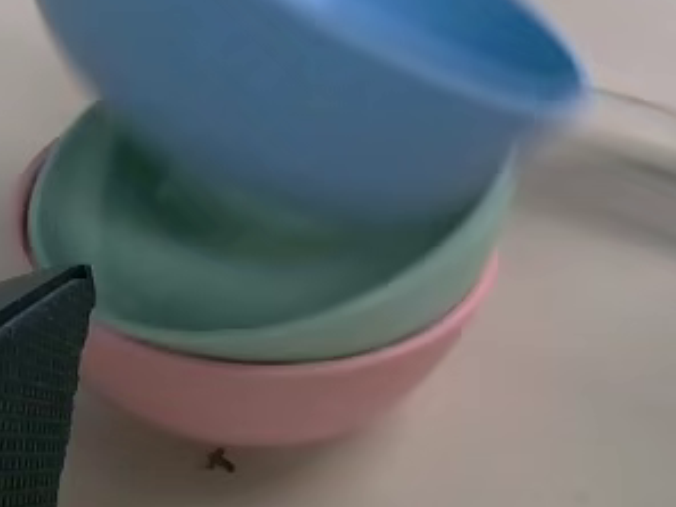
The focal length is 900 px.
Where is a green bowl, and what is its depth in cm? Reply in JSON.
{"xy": [206, 272], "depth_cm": 23.7}
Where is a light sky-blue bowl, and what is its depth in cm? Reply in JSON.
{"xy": [282, 33], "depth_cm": 17.2}
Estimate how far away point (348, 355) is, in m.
0.20
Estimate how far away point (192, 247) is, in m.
0.25
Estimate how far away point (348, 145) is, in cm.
18.9
